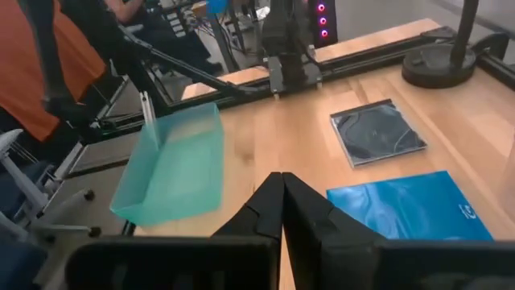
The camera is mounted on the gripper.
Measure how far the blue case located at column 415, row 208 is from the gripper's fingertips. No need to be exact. 32 centimetres
